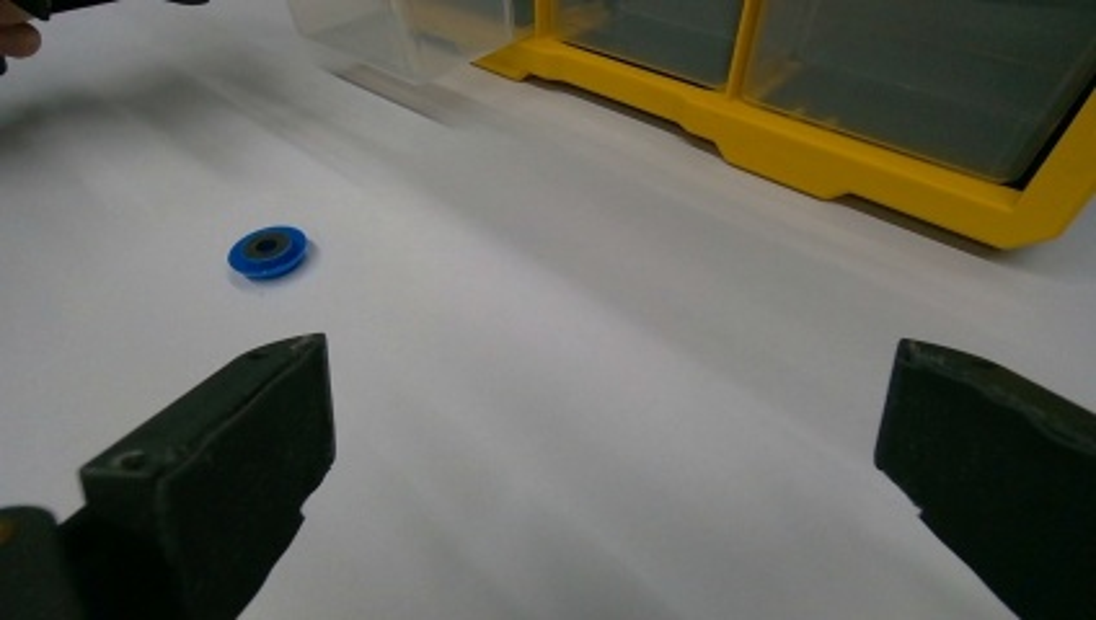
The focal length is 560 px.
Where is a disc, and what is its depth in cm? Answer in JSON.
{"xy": [270, 251], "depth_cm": 21.9}
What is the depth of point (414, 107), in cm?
31.4
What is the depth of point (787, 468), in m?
0.156
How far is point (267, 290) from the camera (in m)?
0.211
